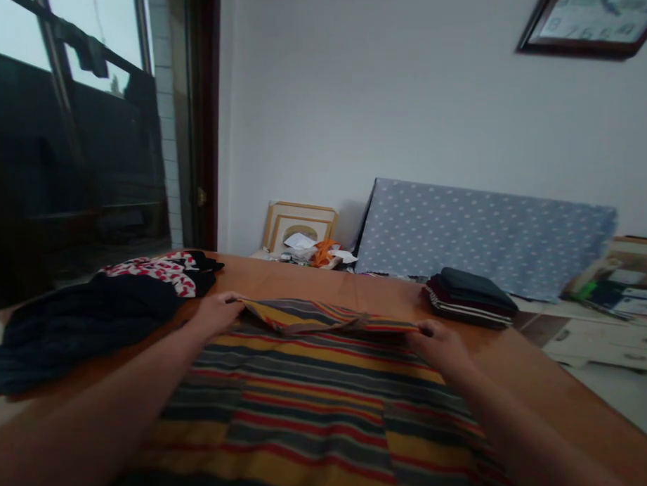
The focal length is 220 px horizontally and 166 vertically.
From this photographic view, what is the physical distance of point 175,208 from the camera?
1375 millimetres

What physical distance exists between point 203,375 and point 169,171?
143.1 cm

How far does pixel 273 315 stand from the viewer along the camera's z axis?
1.421 feet

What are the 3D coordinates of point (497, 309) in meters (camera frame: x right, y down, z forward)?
(0.464, 0.239, 0.620)

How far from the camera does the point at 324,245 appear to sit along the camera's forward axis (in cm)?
147.3

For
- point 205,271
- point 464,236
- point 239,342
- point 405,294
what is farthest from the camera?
point 464,236

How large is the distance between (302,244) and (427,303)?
0.962m

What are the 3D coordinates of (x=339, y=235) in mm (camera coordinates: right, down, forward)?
(133, -79, 1910)

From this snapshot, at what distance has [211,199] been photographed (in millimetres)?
1318

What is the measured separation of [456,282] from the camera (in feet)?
2.069

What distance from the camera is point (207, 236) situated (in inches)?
53.83

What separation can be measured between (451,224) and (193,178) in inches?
58.84

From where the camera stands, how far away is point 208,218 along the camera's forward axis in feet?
4.375

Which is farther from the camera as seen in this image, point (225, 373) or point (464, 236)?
point (464, 236)

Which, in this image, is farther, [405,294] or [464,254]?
[464,254]

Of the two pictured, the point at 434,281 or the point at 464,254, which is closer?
the point at 434,281

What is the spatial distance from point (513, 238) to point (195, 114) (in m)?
1.931

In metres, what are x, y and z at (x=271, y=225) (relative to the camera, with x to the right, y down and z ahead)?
(-0.384, -0.164, 1.627)

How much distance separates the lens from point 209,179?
4.132ft

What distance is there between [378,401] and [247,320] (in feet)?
1.048

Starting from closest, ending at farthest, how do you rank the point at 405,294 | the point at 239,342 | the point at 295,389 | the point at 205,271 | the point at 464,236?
the point at 295,389 < the point at 239,342 < the point at 205,271 < the point at 405,294 < the point at 464,236

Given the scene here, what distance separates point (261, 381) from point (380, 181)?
4.124ft

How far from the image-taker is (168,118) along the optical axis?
1168 mm
